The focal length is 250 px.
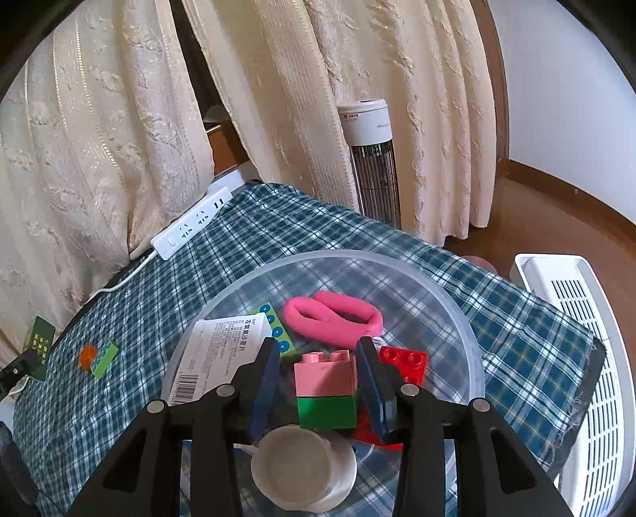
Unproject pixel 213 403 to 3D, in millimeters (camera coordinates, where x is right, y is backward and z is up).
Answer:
(-35, -69, -41)

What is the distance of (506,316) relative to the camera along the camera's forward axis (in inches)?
5.87

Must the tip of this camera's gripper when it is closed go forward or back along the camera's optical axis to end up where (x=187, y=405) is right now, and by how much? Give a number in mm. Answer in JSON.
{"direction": "back", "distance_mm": 58}

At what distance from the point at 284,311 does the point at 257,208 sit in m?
0.267

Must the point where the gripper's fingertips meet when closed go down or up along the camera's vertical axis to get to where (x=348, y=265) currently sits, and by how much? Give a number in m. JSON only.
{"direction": "up", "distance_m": 0.050}

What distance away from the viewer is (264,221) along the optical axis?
14.26 inches

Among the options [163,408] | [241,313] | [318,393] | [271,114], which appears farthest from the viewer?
[271,114]

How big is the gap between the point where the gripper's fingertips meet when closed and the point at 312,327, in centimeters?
5.0

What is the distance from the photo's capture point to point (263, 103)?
422 millimetres

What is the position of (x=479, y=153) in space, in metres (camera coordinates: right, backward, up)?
(0.779, -0.886, 0.612)

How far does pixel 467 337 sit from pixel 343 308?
97 millimetres

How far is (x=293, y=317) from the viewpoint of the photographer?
0.613 ft

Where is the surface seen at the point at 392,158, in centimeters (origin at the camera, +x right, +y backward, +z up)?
(18.0, -53.5, 29.9)

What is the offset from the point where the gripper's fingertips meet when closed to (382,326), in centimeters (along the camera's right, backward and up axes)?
(4.4, -4.0, 0.3)

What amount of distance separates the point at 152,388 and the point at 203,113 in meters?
0.562

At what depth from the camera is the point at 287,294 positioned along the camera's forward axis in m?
0.232

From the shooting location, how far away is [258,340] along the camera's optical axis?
0.159 metres

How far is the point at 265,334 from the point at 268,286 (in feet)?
0.216

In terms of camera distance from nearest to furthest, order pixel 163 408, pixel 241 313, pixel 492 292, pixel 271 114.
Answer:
pixel 163 408
pixel 492 292
pixel 241 313
pixel 271 114

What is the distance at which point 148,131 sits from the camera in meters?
0.259

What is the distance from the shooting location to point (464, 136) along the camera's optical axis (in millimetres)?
778

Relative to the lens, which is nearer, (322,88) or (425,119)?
(322,88)

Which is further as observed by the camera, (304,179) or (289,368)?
(304,179)

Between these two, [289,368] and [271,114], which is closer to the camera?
[289,368]

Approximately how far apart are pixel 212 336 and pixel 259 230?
8.34 inches

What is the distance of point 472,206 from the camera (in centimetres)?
111.6

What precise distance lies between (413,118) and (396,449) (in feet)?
2.541
